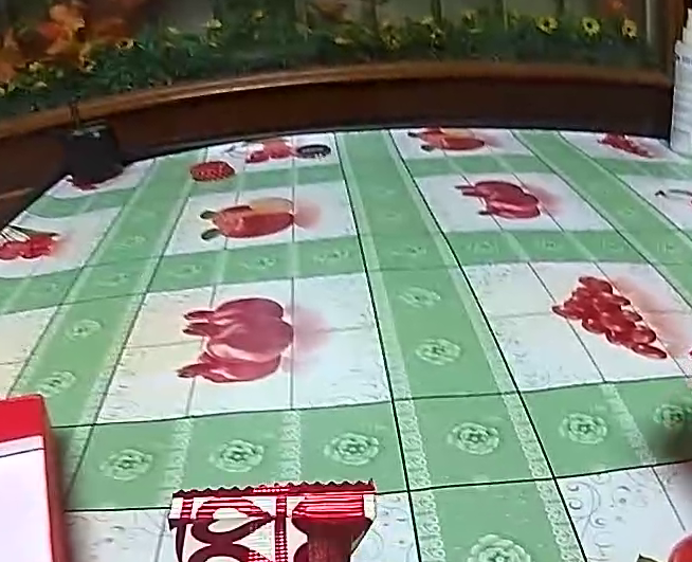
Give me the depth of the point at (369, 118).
136.8 cm
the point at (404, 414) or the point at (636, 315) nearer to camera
the point at (404, 414)
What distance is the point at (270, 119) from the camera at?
134.1 cm
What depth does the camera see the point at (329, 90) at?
133.2 cm
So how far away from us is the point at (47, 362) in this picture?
34.2 cm
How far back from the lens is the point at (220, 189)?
59.4 cm
